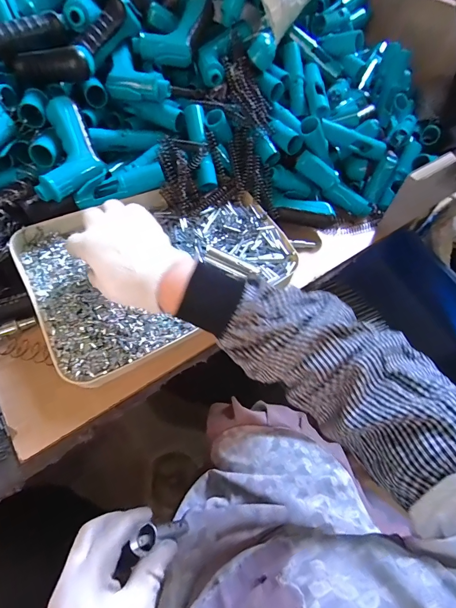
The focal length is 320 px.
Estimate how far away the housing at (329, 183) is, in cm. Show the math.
Edges: (300, 154), (365, 216)
Actual size ≈ 15.0 cm
Apparent size = sqrt((365 - 300)^2 + (216 - 154)^2) = 90 px
Depth = focal length * actual size / apparent size = 320 * 15.0 / 90 = 53.3 cm
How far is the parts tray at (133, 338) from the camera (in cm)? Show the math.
Edges: (36, 320), (278, 227)
Actual size ≈ 34.1 cm
Apparent size = sqrt((278 - 36)^2 + (320 - 227)^2) = 259 px
Depth = focal length * actual size / apparent size = 320 * 34.1 / 259 = 42.1 cm
